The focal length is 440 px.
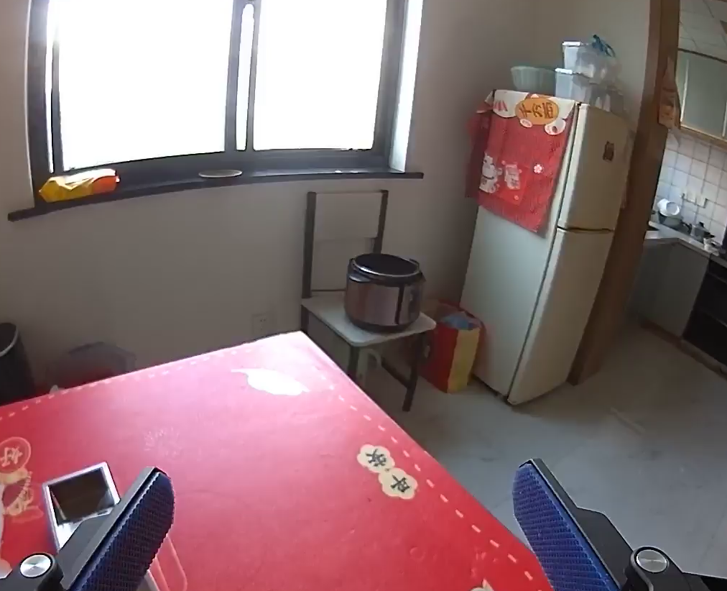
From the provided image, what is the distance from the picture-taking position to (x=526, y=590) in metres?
0.41

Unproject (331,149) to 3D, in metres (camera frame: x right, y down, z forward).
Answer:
(-0.125, -0.606, 1.765)

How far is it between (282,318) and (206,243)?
47.0 cm

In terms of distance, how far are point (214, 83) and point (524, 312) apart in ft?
4.95

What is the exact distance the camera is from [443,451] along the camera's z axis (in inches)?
65.26

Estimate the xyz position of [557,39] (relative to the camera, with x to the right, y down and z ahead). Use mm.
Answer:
(999, -1345, 1863)

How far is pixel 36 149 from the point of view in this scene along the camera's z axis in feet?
3.42

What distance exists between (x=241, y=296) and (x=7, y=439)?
1.12m

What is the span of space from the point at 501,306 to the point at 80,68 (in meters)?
1.89

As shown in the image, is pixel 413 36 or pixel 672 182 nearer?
pixel 413 36

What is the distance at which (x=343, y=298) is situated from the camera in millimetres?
1770

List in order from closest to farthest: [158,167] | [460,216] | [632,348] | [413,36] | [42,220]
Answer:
1. [42,220]
2. [158,167]
3. [413,36]
4. [460,216]
5. [632,348]

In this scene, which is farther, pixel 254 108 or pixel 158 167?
pixel 254 108

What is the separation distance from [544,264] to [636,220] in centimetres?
68.2

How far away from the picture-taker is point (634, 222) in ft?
6.11

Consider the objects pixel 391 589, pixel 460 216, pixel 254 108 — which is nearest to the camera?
pixel 391 589

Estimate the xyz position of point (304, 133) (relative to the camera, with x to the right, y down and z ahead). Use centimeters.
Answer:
(-22.5, -64.7, 167.2)

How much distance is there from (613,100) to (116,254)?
6.549 ft

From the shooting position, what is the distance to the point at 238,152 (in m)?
1.52

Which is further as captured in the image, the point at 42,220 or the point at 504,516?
the point at 504,516

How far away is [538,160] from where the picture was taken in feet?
5.32

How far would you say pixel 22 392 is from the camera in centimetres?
102.6

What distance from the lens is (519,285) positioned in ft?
5.96
